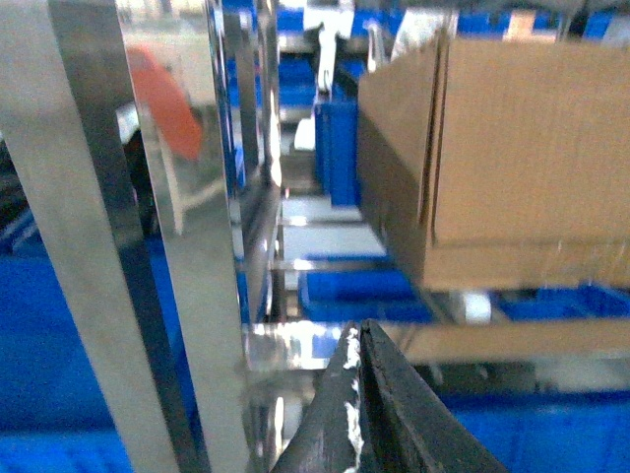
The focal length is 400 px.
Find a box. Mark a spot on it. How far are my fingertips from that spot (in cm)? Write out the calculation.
Where the fingertips would meet: pixel (359, 335), depth ≈ 10.0 cm
Box: pixel (495, 142), depth ≈ 30.1 cm
Forward = object depth - fingertip depth = 30.1 - 10.0 = 20.1 cm
Right of the fingertips ≈ 12.1 cm
Down from the fingertips ≈ -10.1 cm
Total distance = √(forward² + right² + down²) = √(20.1² + 12.1² + (-10.1)²) = 25.5 cm
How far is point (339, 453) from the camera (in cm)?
6.1
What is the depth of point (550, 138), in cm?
30.3
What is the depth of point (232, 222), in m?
0.227
